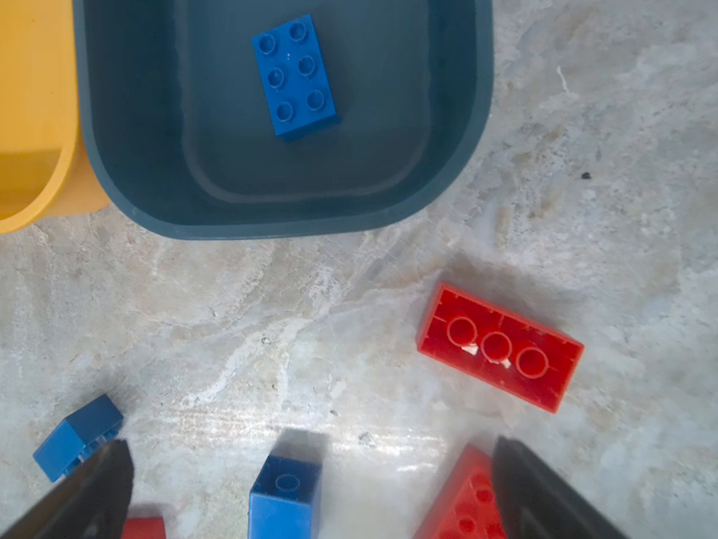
Counting pixel columns from the left edge, does the long red lego at x=490, y=342 come before the middle column?
No.

To crop the long red lego at x=490, y=342 out of the photo while keeping the blue lego at x=289, y=55, which edge should you trim from: top or bottom?
Bottom.

In a copy of this image mirrored top-to-bottom, is the long red lego at x=490, y=342 to the left or right of the blue lego at x=289, y=55?
Right.

